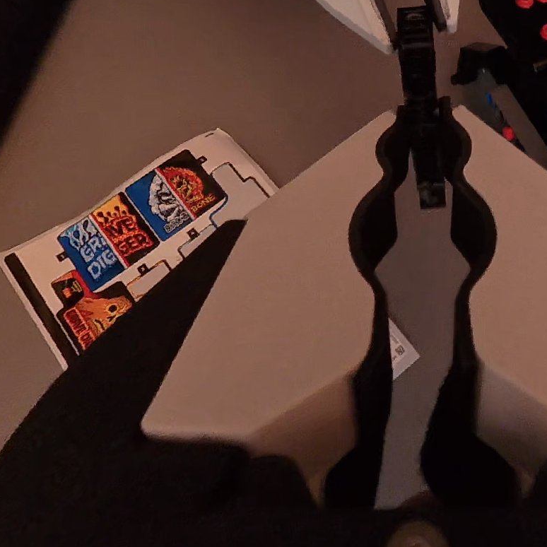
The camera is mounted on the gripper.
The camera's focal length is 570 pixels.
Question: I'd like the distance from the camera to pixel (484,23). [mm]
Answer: 273 millimetres

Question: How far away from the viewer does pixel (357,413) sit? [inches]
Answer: 2.9 inches

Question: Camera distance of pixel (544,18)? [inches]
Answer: 6.7 inches

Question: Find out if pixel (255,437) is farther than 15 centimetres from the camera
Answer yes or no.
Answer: no

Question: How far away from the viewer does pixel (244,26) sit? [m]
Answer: 0.304 metres

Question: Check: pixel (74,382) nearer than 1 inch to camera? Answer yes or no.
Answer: no

